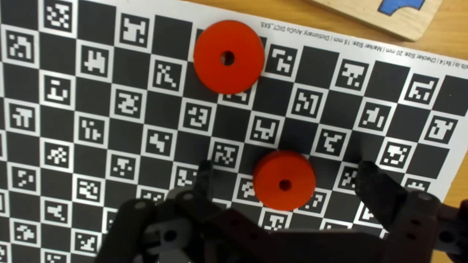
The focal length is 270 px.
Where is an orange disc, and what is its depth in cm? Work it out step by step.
Pixel: (284, 171)
Edges: (253, 180), (314, 180)
Apparent span = 314 - 253 = 61 px
Real span ≈ 3.5 cm
Distance from the camera = focal length × real span / apparent span = 270 × 3.5 / 61 = 15.5 cm
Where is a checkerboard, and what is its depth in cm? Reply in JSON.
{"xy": [126, 135], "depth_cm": 16.0}
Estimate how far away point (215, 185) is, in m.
0.169
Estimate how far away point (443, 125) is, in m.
0.156
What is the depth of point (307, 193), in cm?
15.4
